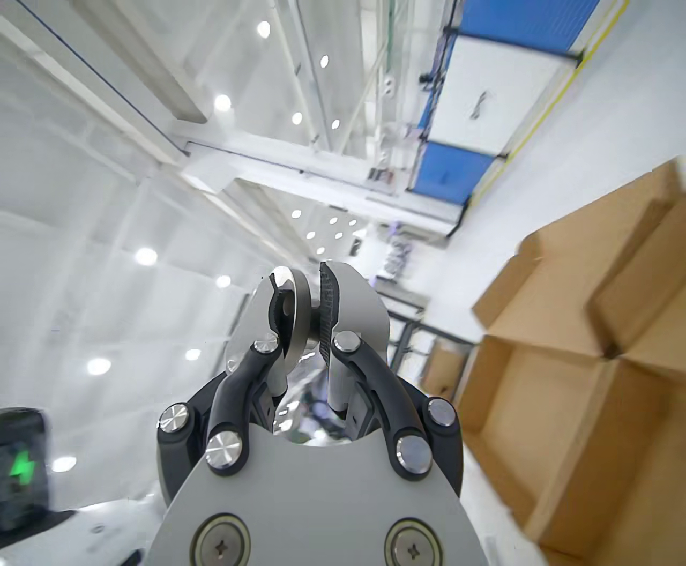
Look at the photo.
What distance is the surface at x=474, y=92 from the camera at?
8.1ft or so.
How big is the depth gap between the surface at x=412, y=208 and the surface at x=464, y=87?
The surface at x=412, y=208 is farther by 6.0ft.
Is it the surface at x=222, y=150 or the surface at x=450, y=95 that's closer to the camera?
The surface at x=450, y=95, it seems.
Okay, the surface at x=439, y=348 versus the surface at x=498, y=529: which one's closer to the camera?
The closer one is the surface at x=498, y=529.
